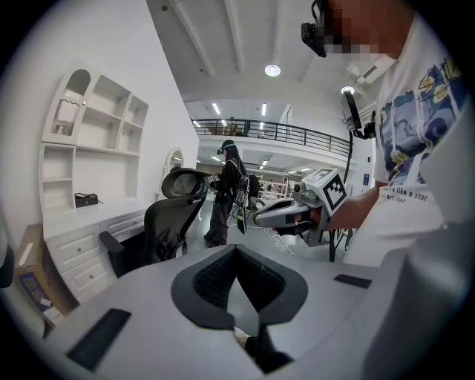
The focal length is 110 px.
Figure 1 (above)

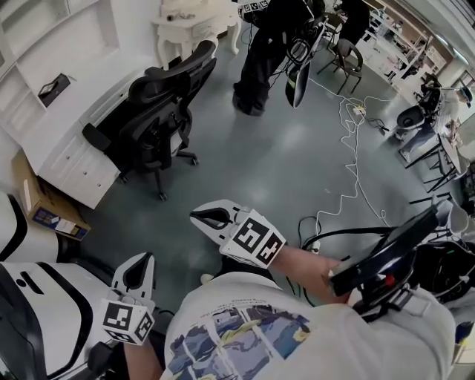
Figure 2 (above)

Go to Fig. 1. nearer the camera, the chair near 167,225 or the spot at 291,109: chair near 167,225
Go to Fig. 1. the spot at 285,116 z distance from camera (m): 5.41
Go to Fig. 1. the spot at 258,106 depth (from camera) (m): 5.36
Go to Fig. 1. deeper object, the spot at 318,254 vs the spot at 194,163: spot at 194,163
